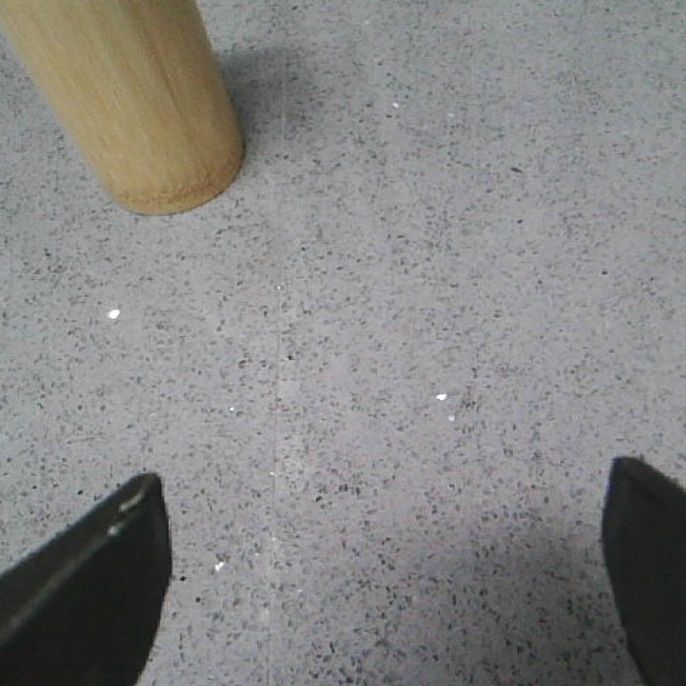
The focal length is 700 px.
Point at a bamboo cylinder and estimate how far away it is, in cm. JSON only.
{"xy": [126, 72], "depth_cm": 28.5}
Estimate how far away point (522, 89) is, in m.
0.394
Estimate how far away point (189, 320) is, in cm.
33.2
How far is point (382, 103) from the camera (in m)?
0.397
